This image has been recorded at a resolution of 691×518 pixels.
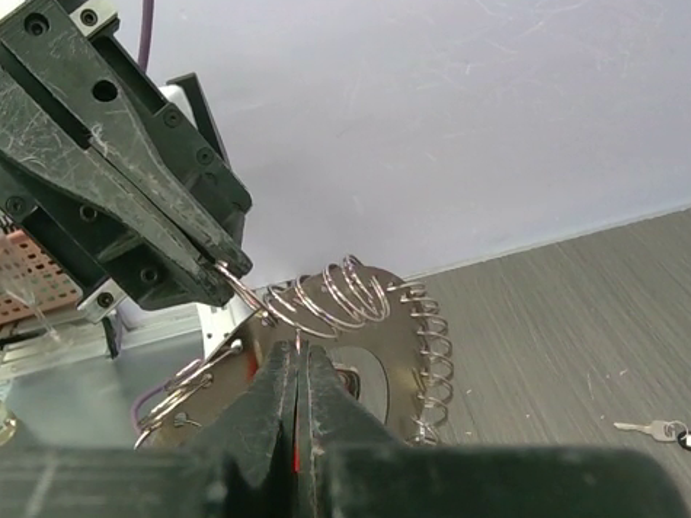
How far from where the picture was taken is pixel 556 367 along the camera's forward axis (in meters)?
0.661

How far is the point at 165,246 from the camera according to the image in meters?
0.154

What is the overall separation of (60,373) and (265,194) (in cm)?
41.6

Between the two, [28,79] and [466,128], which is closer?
[28,79]

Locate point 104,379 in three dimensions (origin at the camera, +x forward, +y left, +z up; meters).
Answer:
(0.802, 0.352, -0.175)

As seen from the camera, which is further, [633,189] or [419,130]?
[633,189]

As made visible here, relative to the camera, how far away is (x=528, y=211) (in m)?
0.878

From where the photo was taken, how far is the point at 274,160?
0.775 meters

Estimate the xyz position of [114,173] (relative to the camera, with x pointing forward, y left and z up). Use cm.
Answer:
(16.6, 6.8, 2.5)

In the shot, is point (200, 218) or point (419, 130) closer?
point (200, 218)

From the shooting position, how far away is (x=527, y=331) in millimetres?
715

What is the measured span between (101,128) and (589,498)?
6.85 inches

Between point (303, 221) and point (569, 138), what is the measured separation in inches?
15.23

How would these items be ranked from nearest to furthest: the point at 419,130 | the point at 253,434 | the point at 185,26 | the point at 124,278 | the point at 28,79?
1. the point at 253,434
2. the point at 28,79
3. the point at 124,278
4. the point at 185,26
5. the point at 419,130

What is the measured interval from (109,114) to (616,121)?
78.5 cm

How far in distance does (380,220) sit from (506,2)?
322 mm

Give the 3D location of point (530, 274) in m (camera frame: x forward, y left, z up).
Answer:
(0.794, -0.250, -0.021)

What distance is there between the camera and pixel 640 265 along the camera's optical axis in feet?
2.501

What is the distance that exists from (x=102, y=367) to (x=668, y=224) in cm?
83.2

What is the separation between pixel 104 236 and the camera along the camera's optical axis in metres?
0.196

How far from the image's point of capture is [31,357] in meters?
0.877

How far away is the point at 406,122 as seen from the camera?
2.524 feet

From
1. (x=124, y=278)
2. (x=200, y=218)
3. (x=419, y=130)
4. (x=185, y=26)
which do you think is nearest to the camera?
(x=200, y=218)
